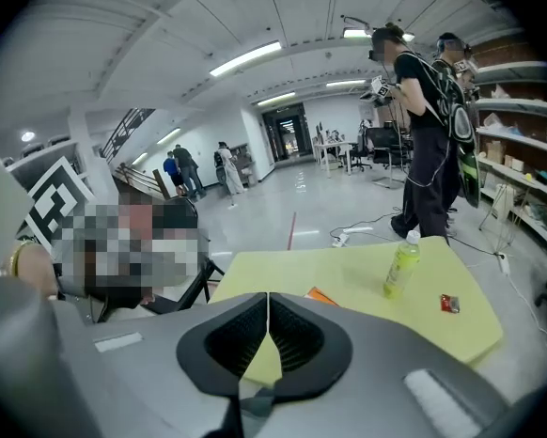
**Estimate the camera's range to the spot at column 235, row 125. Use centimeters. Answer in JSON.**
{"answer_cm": 369.9}

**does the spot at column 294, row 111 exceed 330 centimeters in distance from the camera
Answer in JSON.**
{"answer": true}

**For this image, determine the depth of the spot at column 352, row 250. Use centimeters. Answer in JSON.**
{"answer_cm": 53.5}

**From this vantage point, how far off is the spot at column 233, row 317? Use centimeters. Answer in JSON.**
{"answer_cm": 6.8}

